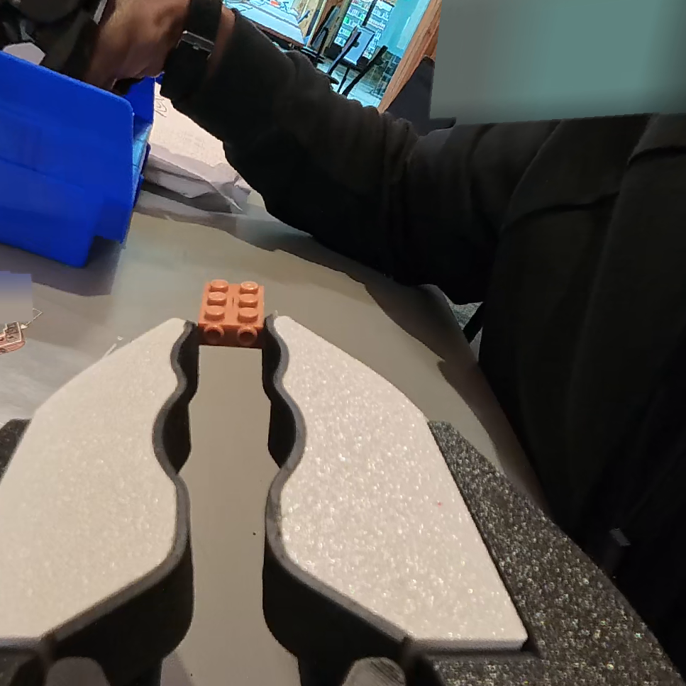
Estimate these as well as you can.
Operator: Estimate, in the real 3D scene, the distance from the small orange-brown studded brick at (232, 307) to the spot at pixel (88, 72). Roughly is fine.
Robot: Close to 0.31m.
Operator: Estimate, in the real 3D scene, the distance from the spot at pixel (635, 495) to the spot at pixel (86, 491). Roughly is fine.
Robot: Close to 0.30m.
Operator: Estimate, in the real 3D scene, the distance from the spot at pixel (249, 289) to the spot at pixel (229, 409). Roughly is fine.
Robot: Close to 0.15m.
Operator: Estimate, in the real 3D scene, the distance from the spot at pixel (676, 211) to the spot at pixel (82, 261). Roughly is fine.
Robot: Close to 0.32m.
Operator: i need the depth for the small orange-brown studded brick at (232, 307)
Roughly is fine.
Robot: Close to 0.14m.
